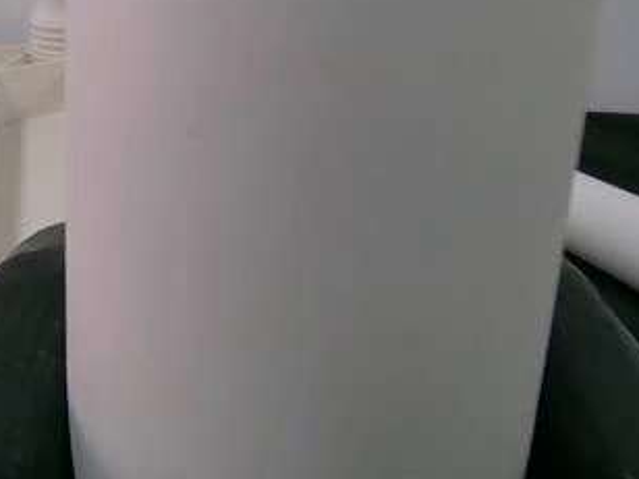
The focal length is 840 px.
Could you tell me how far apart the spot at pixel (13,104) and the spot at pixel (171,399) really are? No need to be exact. 0.41 m.
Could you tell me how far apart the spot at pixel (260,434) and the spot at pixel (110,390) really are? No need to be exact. 0.01 m.
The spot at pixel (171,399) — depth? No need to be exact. 0.05 m.
